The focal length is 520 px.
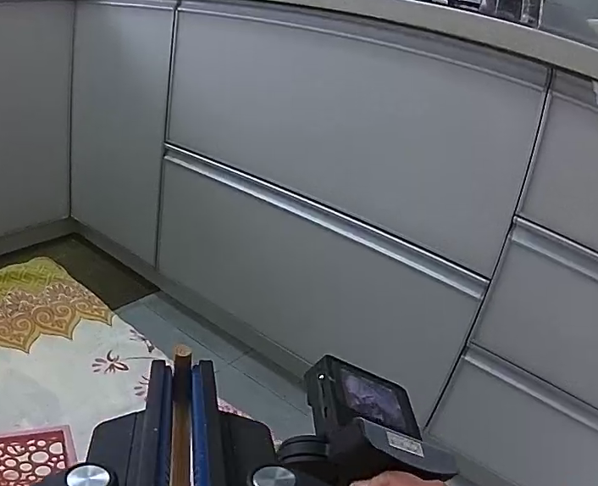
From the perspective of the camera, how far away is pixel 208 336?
119.8 centimetres

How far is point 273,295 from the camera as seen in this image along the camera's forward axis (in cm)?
104.9

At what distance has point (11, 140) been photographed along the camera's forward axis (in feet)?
3.822

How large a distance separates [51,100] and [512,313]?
117.6 centimetres

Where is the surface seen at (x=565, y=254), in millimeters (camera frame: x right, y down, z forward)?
(395, 14, 697)

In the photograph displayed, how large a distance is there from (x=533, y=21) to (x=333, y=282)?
577mm

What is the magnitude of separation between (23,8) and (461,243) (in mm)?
1093

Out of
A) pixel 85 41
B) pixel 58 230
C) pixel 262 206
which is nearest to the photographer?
pixel 262 206

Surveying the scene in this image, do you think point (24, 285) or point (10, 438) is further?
point (24, 285)

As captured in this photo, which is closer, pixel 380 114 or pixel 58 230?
pixel 380 114

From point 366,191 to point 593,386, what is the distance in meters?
0.495

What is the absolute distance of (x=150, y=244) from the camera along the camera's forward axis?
1.243 m

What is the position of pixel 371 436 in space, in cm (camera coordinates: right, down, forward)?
(4.6, 11.1, 29.0)

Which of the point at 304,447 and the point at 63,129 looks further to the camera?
the point at 63,129

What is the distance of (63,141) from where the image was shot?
4.278 ft

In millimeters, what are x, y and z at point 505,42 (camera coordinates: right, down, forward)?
(297, -269, 649)

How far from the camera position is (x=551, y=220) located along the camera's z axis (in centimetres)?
69.8

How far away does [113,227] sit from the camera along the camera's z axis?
1.314 metres

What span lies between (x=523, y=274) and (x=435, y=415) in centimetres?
31.1

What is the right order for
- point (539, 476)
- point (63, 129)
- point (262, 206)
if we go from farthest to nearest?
1. point (63, 129)
2. point (262, 206)
3. point (539, 476)

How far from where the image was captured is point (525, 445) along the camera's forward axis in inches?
31.35

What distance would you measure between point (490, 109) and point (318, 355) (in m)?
0.568

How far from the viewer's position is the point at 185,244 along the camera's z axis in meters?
1.164
